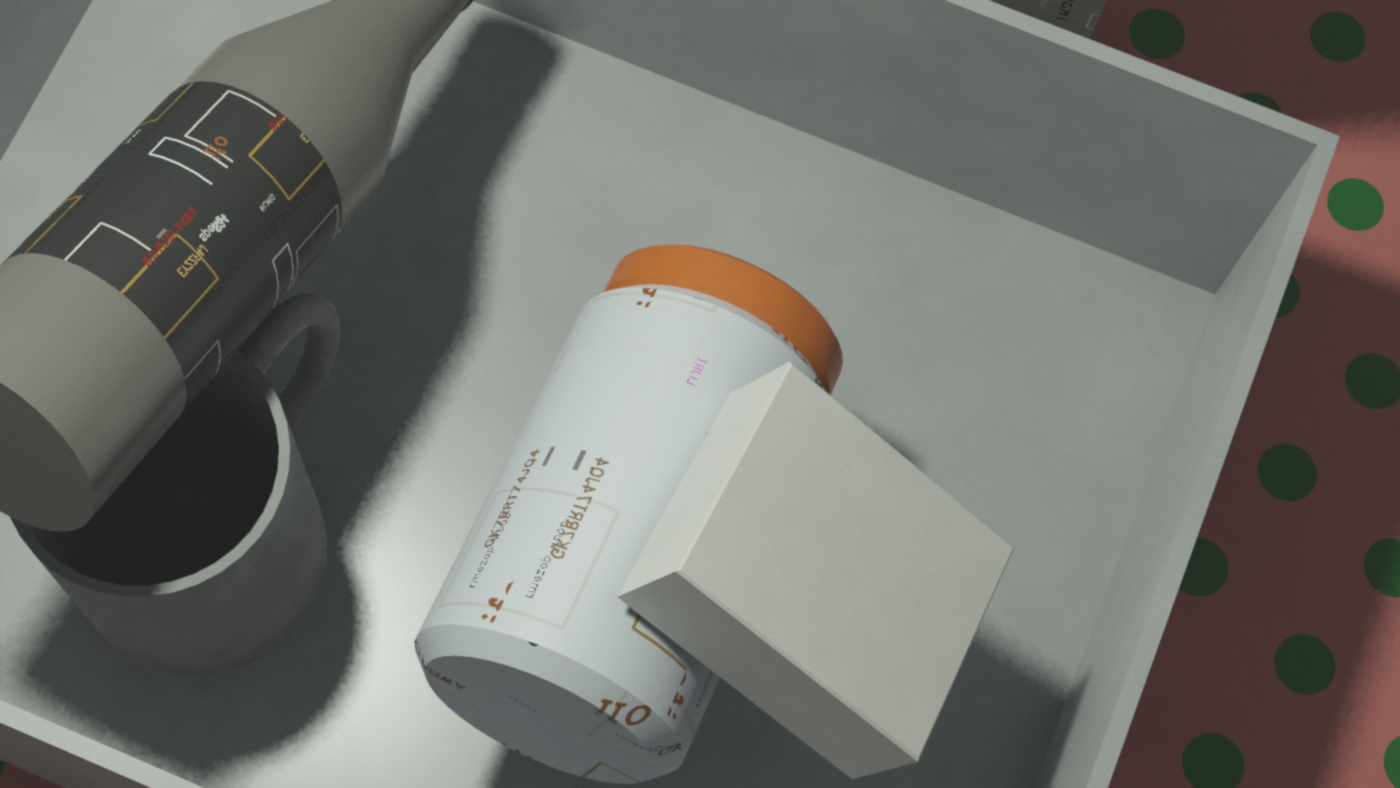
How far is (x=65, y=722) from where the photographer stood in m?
0.722

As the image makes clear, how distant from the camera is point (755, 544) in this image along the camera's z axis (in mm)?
601

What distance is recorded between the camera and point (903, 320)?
77.8cm

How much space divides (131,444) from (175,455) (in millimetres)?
156

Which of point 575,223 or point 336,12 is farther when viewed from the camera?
point 575,223

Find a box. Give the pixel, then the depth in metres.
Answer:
[819, 574], 0.609 metres

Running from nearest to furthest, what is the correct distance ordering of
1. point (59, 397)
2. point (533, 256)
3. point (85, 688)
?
point (59, 397) < point (85, 688) < point (533, 256)

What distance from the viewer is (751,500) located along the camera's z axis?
1.984ft

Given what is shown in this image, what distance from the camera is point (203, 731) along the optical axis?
2.373 ft

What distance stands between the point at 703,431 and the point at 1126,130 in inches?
6.73

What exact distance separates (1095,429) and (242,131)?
0.980 feet

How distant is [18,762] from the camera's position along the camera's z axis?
0.702 m

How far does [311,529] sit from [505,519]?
0.091 m

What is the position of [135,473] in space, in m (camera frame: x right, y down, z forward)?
(-0.179, 0.025, 0.745)

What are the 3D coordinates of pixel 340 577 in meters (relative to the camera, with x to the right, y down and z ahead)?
(-0.113, 0.058, 0.741)

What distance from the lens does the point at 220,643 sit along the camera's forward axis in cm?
69.8

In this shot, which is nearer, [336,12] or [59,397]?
[59,397]

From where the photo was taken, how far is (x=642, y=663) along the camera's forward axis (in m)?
0.617
